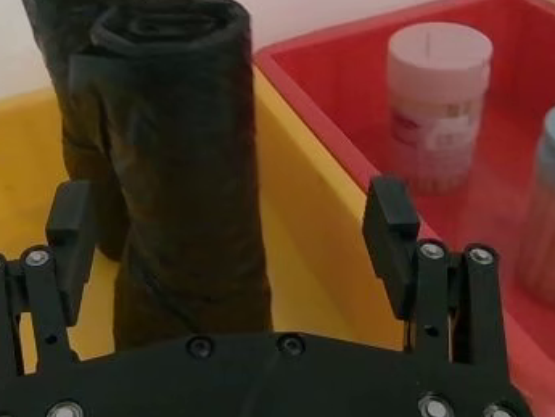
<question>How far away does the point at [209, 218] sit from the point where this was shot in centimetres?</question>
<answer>Maybe 20.6 cm.</answer>
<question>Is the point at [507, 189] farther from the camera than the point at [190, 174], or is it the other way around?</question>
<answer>The point at [507, 189], I'd say.</answer>
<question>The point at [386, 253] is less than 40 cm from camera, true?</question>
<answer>Yes</answer>
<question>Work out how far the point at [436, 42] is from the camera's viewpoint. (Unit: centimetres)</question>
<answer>It's roughly 35.2 cm from the lens.</answer>
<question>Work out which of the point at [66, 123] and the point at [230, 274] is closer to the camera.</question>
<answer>Should be the point at [230, 274].</answer>
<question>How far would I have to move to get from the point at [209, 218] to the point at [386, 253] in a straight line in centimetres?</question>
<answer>Straight line: 6.4 cm.</answer>
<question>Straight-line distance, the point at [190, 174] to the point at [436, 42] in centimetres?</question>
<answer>Looks like 21.1 cm.</answer>
